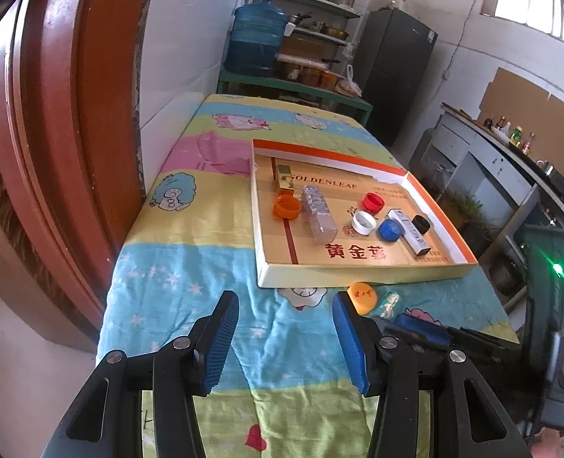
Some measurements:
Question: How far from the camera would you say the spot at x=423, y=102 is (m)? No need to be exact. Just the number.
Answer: 1.91

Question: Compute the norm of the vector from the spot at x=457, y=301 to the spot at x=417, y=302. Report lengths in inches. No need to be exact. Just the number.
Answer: 3

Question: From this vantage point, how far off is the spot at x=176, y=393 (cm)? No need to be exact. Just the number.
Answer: 5

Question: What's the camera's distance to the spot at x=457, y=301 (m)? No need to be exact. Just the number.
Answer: 0.23

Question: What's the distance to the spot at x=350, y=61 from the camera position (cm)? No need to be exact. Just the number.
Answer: 179

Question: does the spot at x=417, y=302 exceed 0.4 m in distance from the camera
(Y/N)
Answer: N

